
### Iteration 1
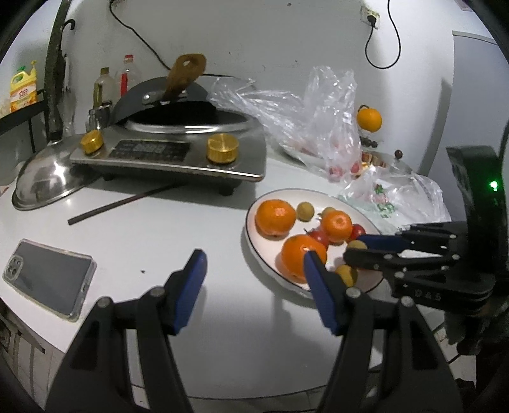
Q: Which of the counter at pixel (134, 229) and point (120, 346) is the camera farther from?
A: The counter at pixel (134, 229).

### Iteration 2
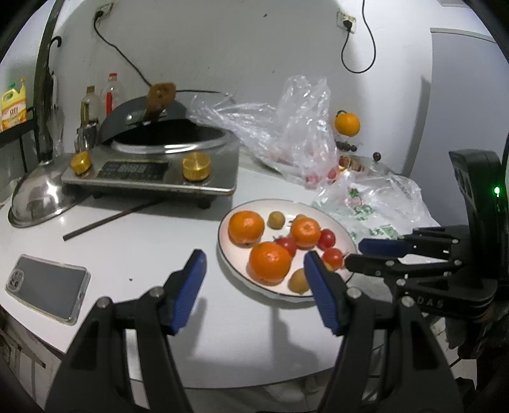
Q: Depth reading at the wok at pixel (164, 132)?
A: 34.4 cm.
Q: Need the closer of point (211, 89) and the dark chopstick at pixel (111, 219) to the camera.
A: The dark chopstick at pixel (111, 219).
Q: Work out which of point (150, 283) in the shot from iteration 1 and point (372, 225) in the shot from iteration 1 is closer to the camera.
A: Point (150, 283) in the shot from iteration 1.
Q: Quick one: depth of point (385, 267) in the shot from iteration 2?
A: 12.4 cm.
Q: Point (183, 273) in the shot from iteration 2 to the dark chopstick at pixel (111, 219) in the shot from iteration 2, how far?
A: 25.2 cm.
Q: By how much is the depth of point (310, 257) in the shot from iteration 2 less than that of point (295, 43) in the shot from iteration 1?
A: 38.0 cm.
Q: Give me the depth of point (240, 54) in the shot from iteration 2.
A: 53.0 cm.
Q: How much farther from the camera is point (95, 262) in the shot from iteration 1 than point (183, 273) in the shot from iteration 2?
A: 6.0 cm.
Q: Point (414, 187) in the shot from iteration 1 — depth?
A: 32.3 cm.
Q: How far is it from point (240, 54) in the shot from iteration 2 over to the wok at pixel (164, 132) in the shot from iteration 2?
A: 44.4 cm.
